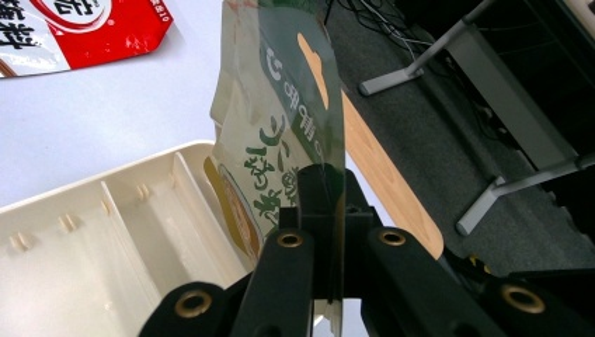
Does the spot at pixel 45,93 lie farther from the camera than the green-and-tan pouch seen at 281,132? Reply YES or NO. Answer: YES
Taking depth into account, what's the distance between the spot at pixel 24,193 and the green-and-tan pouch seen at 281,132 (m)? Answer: The distance is about 0.208 meters.
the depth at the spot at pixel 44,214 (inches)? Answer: Looks like 7.2 inches.
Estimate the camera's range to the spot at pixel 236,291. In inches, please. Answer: 2.4 inches from the camera.
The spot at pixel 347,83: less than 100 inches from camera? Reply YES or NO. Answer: YES
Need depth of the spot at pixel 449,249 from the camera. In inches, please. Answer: Approximately 50.9 inches.
